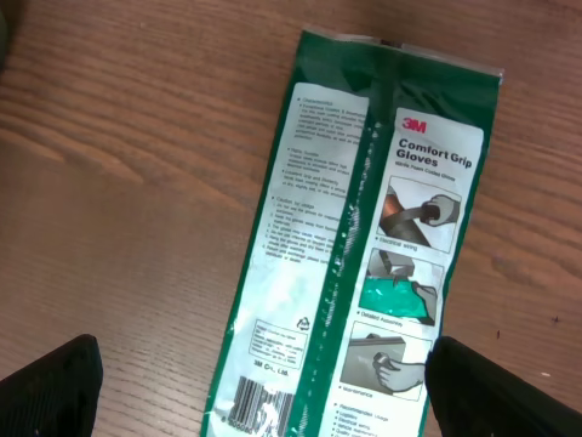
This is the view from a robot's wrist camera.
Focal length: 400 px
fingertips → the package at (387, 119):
8.1 inches.
